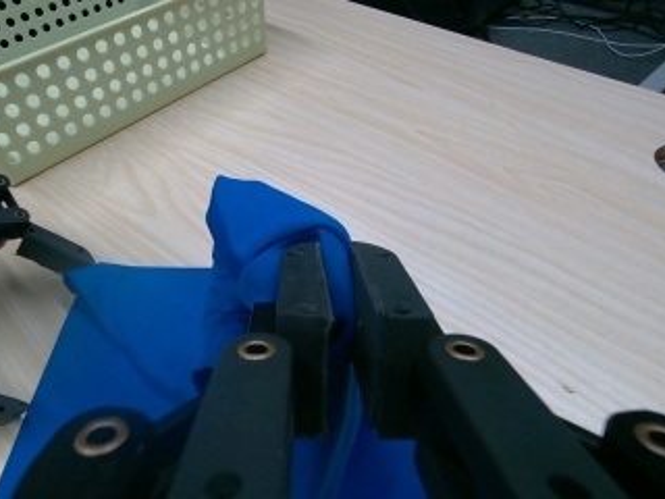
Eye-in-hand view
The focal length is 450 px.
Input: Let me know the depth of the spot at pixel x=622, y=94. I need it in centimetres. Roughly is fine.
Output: 39 centimetres, roughly.
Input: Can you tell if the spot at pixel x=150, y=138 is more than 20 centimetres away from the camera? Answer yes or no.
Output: yes
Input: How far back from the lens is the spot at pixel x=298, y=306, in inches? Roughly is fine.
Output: About 3 inches.
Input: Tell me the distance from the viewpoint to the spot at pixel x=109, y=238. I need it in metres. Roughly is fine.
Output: Somewhere near 0.28 metres.
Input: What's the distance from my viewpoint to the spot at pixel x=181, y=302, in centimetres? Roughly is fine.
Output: Roughly 25 centimetres from the viewpoint.
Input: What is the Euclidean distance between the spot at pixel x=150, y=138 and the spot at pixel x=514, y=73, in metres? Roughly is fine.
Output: Just about 0.32 metres.
